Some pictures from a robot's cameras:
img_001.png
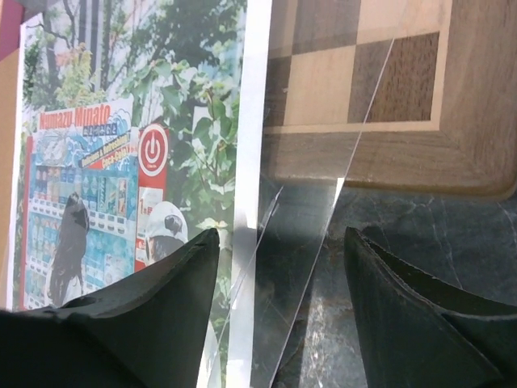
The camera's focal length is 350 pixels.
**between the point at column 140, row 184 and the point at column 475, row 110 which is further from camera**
point at column 140, row 184

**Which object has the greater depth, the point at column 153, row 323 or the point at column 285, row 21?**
point at column 285, row 21

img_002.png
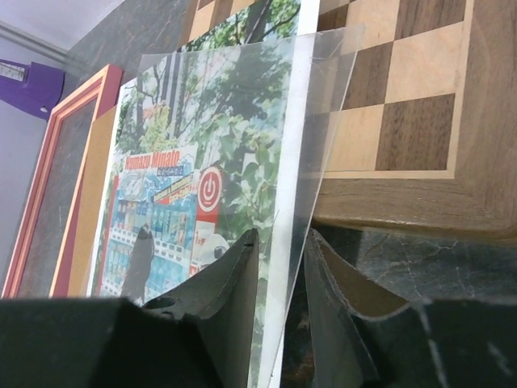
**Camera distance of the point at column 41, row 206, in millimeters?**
729

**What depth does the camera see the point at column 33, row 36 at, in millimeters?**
908

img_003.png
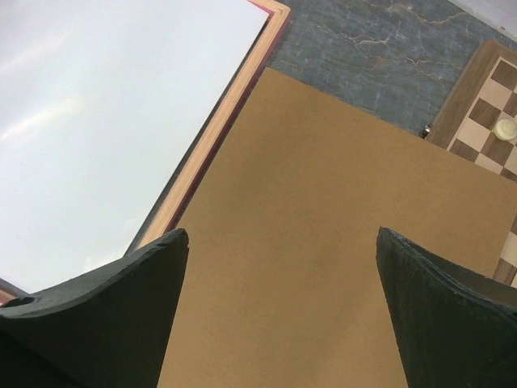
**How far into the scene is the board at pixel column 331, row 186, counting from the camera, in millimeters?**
356

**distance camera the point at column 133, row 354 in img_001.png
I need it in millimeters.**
67

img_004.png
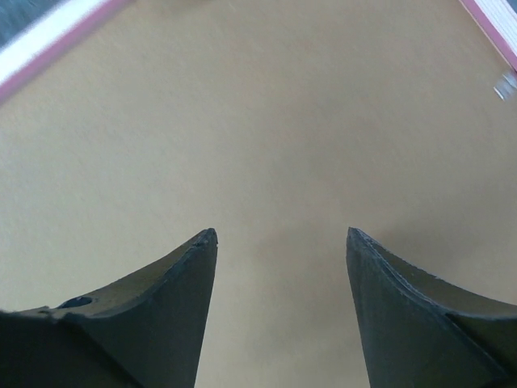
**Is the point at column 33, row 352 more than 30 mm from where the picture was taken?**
Yep

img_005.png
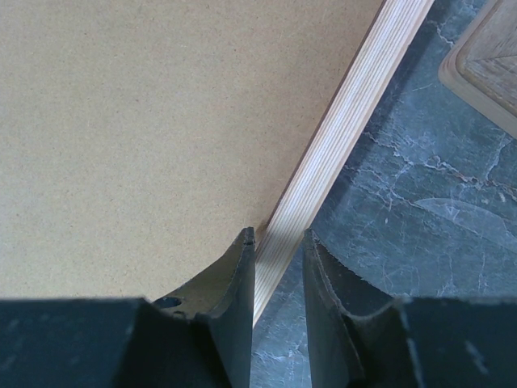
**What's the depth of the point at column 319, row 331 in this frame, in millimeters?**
88

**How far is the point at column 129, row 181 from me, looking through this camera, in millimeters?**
167

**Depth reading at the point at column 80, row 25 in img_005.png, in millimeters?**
158

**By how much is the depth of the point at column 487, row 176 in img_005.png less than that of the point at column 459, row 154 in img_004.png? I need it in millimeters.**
73

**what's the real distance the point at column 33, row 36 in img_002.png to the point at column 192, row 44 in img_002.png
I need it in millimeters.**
857

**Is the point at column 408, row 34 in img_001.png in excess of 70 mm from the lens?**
Yep

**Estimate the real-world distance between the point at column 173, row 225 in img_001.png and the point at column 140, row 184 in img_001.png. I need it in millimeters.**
37

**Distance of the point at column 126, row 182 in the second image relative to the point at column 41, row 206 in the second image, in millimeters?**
496

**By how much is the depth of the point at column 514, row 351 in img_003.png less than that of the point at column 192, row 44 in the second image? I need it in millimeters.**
219

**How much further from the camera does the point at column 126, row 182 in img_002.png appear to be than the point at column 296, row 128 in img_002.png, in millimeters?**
171

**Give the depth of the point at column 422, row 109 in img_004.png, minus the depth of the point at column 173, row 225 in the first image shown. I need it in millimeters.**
36

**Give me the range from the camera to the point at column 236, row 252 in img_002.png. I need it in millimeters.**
113

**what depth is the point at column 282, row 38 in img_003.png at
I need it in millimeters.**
429

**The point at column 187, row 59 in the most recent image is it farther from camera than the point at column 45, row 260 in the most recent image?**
Nope

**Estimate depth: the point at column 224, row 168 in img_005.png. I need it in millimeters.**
158

